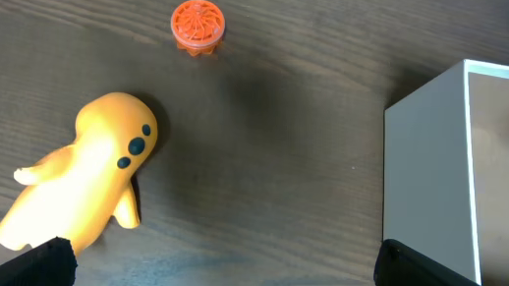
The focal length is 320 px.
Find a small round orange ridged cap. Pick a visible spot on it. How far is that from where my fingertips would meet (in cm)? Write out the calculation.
Where the fingertips would meet: at (217, 256), depth: about 9.5 cm
Small round orange ridged cap: at (197, 21), depth: about 30.3 cm
Forward = object depth - fingertip depth = 30.3 - 9.5 = 20.8 cm
Right of the fingertips: about -2.2 cm
Down from the fingertips: about -15.0 cm
Straight-line distance = sqrt(forward^2 + right^2 + down^2) = sqrt(20.8^2 + (-2.2)^2 + (-15.0)^2) = 25.7 cm
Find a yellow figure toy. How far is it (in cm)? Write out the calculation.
Pixel: (77, 192)
Edge pixels: (29, 243), (155, 124)
Apparent size = sqrt((155 - 29)^2 + (243 - 124)^2) = 173 px
Actual size: about 11.9 cm
Depth = focal length * actual size / apparent size = 320 * 11.9 / 173 = 22.0 cm
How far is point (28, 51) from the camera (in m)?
0.309
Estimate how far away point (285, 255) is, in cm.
27.6
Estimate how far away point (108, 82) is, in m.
0.307
